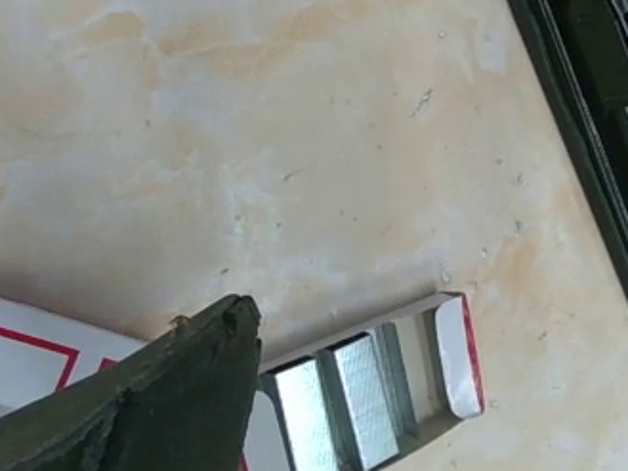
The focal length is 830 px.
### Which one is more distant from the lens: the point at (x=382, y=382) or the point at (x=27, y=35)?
Looks like the point at (x=382, y=382).

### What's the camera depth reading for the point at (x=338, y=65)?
The point at (x=338, y=65) sits about 22.3 centimeters away.

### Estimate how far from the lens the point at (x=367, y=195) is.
Approximately 23.0 centimeters.

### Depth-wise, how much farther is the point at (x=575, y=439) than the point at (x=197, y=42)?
7.1 centimeters farther.

